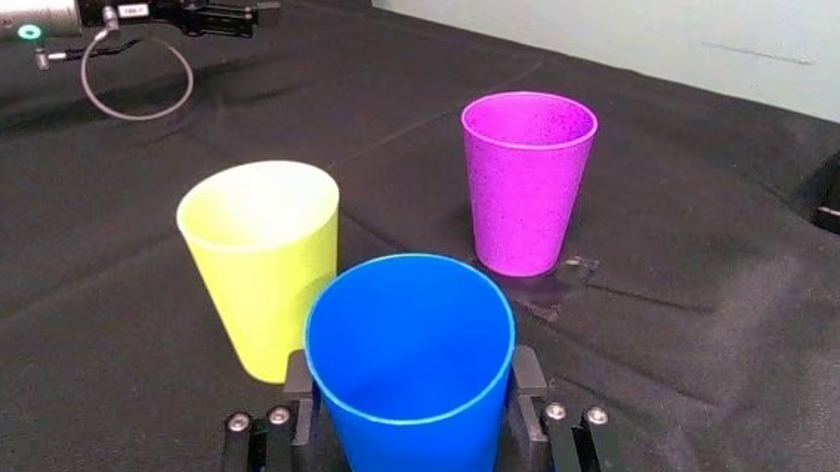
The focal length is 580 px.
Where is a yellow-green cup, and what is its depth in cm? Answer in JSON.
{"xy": [256, 224], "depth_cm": 26.3}
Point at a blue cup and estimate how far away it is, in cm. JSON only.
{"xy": [410, 332], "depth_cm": 19.2}
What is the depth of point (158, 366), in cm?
26.8
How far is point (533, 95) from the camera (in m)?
0.307
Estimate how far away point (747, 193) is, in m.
0.356
